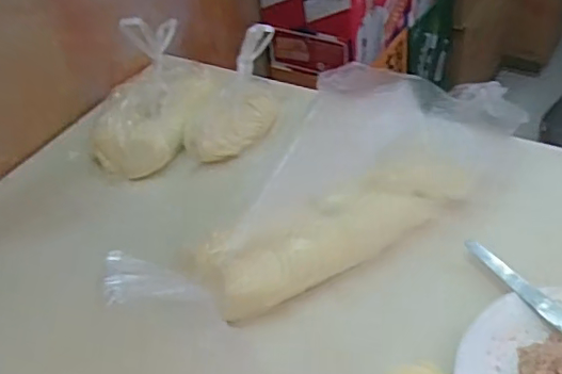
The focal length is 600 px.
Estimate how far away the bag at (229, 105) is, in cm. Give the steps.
Edges: (274, 29), (193, 156)
Actual size ≈ 20.9 cm
Size in the image = √((274 − 193)² + (156 − 29)²) = 151 px
Depth = focal length × actual size ÷ size in the image = 600 × 20.9 ÷ 151 = 83.0 cm
